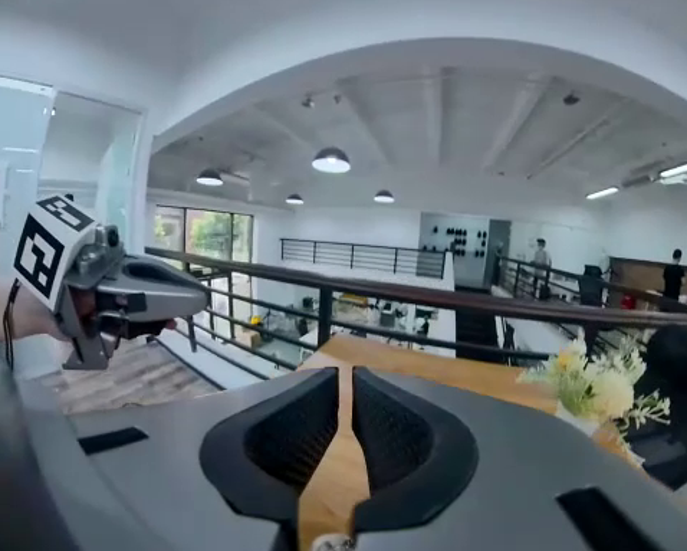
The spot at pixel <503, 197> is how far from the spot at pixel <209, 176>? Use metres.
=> 7.29 m or so.
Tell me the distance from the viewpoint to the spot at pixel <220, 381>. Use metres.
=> Maybe 1.51 m.
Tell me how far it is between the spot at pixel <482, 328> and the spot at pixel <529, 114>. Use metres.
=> Just about 5.04 m.
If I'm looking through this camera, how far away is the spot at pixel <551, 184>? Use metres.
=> Close to 4.33 m.
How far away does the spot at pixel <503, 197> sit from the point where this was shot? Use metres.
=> It's about 5.04 m away.
